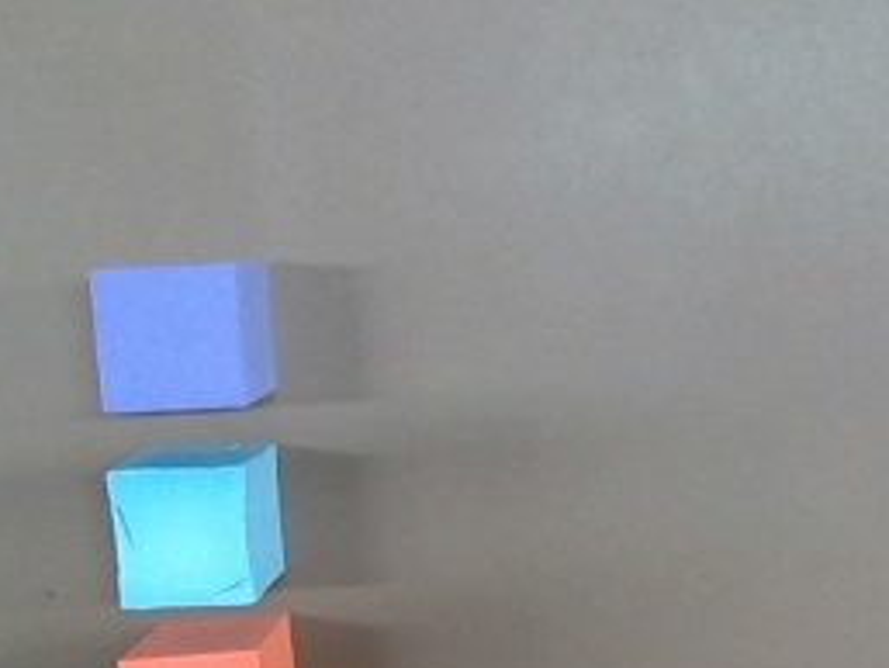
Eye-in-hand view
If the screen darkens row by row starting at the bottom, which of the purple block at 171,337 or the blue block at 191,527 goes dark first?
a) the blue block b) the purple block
a
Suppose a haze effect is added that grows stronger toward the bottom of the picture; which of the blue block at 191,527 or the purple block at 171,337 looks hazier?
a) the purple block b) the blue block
b
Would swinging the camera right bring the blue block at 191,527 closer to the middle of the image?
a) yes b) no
b
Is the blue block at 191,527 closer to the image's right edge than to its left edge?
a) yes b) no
b
